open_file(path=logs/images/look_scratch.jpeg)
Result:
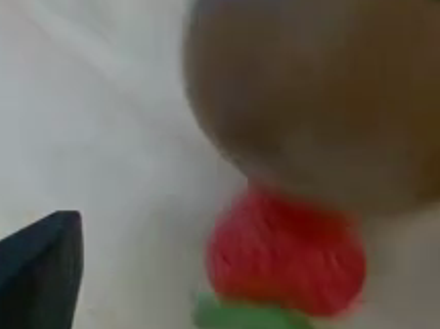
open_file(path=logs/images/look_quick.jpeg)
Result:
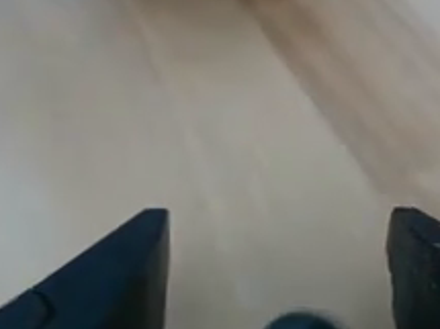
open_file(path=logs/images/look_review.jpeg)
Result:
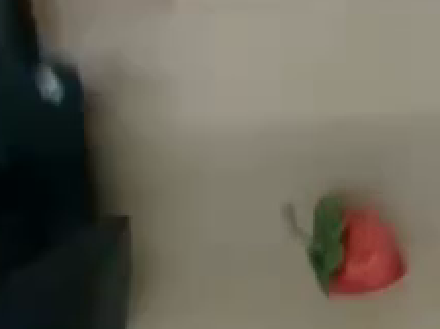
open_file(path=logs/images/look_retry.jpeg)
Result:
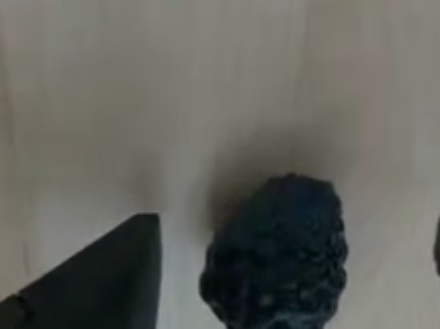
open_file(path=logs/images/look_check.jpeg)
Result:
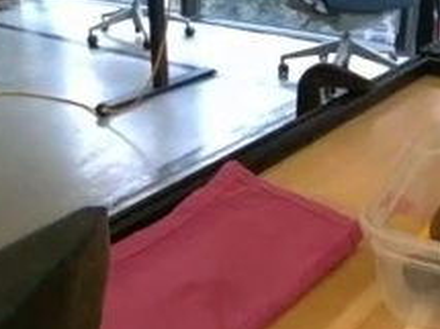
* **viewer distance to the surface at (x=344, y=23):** 341.5 cm
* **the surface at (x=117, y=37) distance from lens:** 440.0 cm
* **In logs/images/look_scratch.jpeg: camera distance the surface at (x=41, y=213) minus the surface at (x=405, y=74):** 5.4 cm
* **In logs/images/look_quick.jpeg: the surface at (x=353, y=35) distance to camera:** 14.6 cm
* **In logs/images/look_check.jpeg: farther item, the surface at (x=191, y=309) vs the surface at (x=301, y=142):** the surface at (x=301, y=142)
